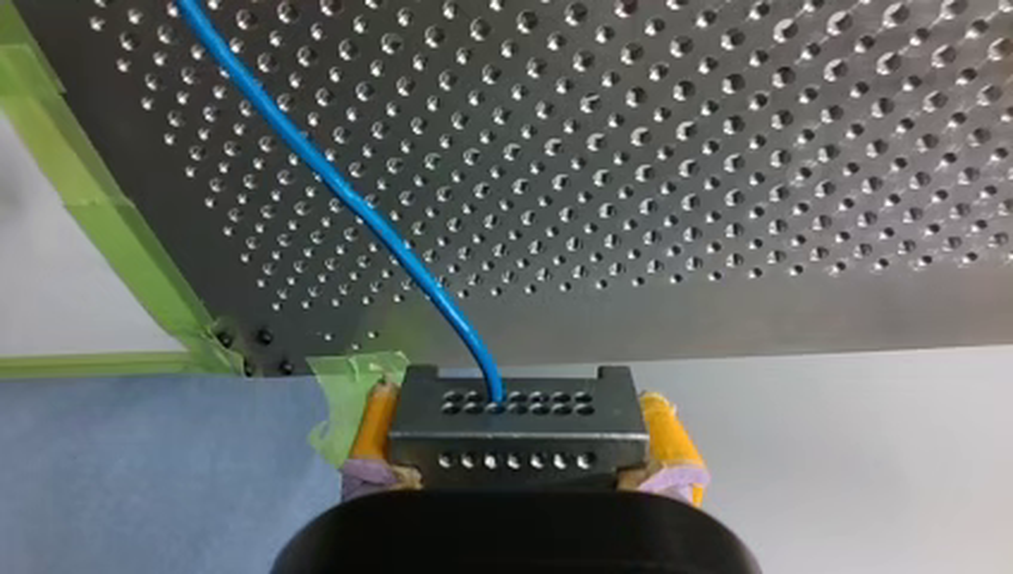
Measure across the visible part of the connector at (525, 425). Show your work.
Physical span: about 4.1 cm
Opposite edges: (390, 425), (646, 425)
Apparent span = 646 - 390 = 256 px
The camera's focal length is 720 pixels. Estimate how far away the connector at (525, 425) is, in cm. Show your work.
Distance from the camera = focal length * physical span / apparent span = 720 * 4.1 / 256 = 11.5 cm
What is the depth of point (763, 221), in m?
0.353
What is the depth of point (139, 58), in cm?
33.1
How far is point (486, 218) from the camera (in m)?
0.379
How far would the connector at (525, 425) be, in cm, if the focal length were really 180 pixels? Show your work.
Distance from the camera = focal length * physical span / apparent span = 180 * 4.1 / 256 = 2.9 cm
